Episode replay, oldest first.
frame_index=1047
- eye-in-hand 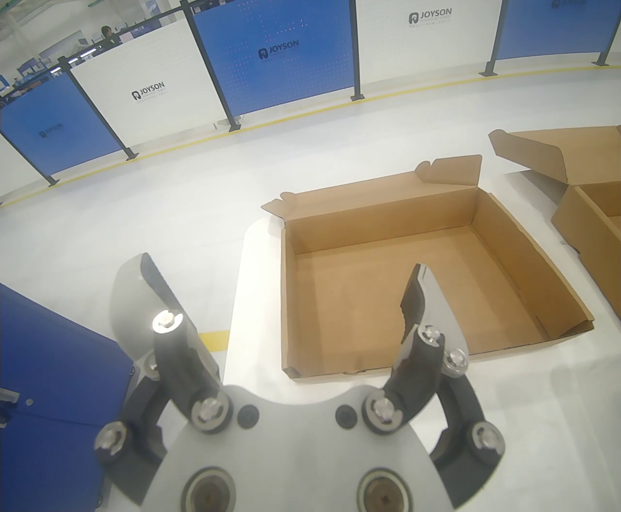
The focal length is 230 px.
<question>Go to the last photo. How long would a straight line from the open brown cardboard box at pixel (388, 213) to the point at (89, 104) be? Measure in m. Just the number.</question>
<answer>4.06</answer>
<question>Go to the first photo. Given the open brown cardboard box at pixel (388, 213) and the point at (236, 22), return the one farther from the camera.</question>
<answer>point at (236, 22)</answer>
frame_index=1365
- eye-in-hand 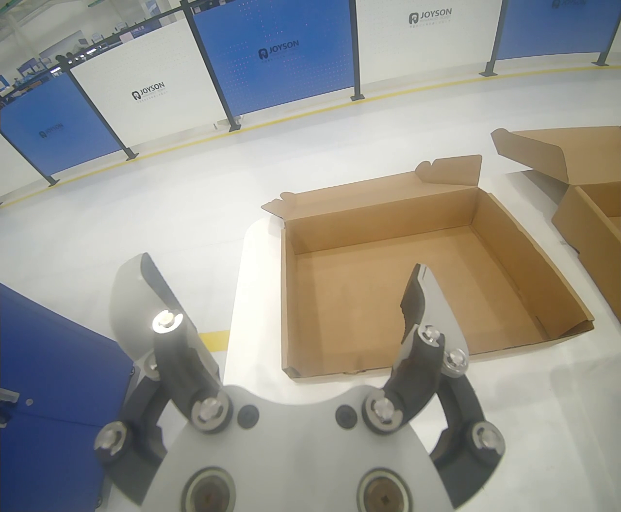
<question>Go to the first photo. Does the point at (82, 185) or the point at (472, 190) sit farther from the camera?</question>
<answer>point at (82, 185)</answer>
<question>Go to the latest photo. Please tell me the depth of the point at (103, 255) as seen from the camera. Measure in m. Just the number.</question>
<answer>1.85</answer>
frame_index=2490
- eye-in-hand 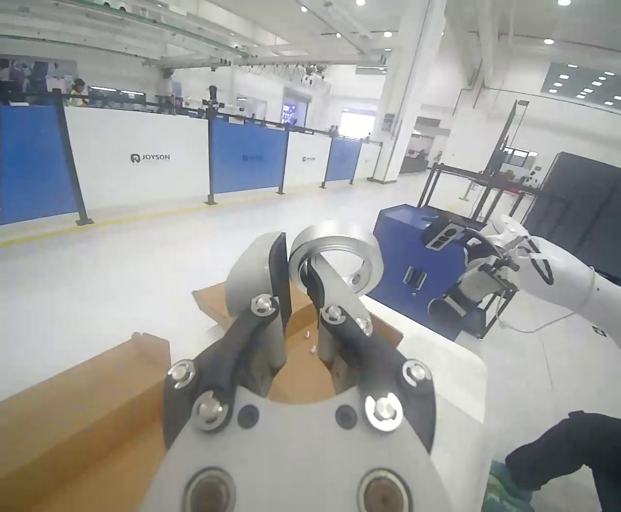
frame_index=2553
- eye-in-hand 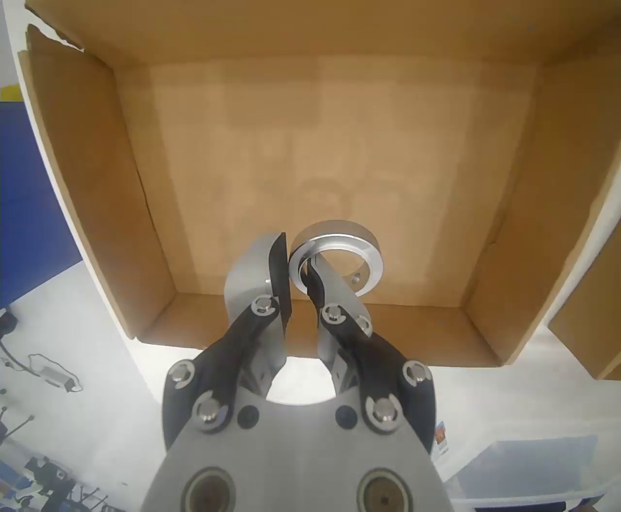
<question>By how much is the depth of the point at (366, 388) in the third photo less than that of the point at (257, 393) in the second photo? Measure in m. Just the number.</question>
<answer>0.22</answer>
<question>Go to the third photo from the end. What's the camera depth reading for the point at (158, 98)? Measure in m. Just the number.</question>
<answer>2.71</answer>
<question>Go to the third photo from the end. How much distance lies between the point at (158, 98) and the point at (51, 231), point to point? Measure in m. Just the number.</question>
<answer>1.96</answer>
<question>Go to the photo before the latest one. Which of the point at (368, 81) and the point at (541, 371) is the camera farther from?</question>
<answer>point at (368, 81)</answer>
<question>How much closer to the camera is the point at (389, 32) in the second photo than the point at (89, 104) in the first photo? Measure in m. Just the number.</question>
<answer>0.41</answer>
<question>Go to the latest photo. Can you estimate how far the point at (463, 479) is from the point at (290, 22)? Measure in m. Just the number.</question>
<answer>0.61</answer>
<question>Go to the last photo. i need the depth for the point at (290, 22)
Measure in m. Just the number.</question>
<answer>0.12</answer>
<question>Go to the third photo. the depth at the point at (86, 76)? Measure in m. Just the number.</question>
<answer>4.33</answer>
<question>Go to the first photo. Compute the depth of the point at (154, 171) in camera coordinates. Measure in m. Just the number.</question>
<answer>2.70</answer>
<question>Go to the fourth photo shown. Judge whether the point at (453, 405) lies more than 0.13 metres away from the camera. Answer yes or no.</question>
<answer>Yes</answer>
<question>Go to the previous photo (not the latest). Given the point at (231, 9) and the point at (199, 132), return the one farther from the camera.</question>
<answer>point at (231, 9)</answer>
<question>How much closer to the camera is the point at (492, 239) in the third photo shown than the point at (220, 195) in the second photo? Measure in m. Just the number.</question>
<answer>1.63</answer>
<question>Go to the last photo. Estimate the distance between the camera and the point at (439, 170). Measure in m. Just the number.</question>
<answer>0.17</answer>
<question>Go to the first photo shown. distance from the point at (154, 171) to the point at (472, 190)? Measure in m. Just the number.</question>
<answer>3.23</answer>
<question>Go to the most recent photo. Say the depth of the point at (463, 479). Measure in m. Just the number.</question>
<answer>0.35</answer>
